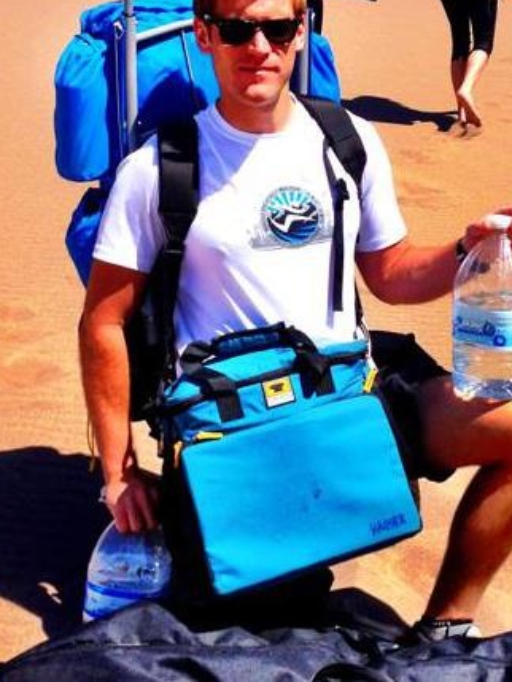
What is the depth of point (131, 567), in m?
2.789
